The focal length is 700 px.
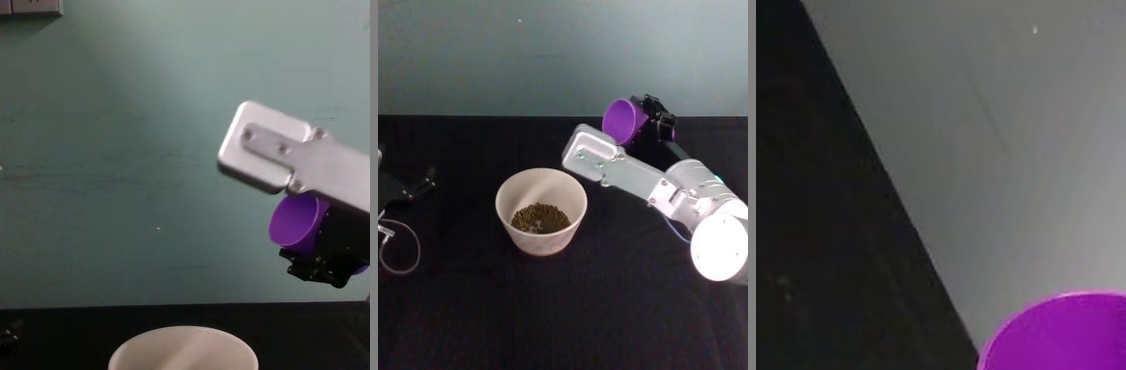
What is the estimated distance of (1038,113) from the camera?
0.727m

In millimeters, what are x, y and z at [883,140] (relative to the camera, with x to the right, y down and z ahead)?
(-63, -53, 821)

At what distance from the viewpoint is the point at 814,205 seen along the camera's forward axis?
406mm

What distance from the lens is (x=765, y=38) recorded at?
42.7 cm

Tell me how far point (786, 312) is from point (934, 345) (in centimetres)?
11.1

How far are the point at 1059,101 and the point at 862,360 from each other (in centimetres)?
40.4

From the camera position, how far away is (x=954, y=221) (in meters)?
0.808

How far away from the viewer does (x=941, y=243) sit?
823 millimetres

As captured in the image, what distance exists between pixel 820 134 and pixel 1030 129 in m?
0.349

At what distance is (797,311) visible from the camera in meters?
0.370

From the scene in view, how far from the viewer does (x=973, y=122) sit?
764 millimetres

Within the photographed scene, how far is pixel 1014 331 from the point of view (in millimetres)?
160

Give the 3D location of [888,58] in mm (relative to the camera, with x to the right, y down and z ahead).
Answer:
(-56, -142, 792)

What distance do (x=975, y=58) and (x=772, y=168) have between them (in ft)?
1.295

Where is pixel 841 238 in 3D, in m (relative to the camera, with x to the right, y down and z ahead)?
(-0.055, 0.030, 0.412)

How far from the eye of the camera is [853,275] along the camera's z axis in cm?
41.0

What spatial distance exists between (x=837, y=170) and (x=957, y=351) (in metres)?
0.139
